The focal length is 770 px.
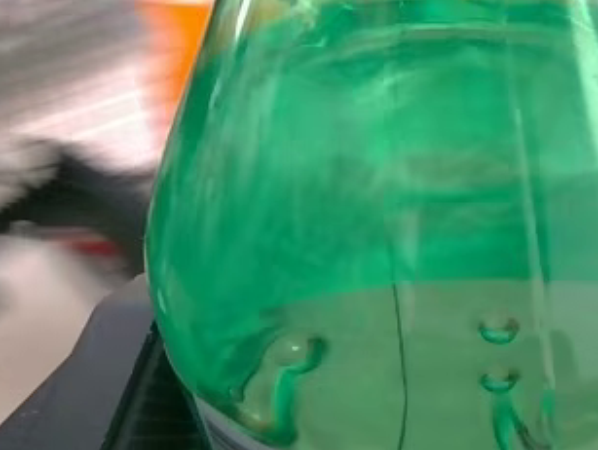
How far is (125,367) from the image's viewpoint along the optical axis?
6.9cm

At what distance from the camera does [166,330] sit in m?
0.07

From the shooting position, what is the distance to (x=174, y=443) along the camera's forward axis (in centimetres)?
7.1

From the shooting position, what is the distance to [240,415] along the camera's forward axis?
0.06 meters

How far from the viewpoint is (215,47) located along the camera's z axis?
0.232 feet

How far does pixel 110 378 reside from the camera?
0.222 ft

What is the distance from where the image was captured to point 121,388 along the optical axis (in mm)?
67

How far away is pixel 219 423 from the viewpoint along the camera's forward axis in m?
0.06

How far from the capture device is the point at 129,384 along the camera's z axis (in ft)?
0.22
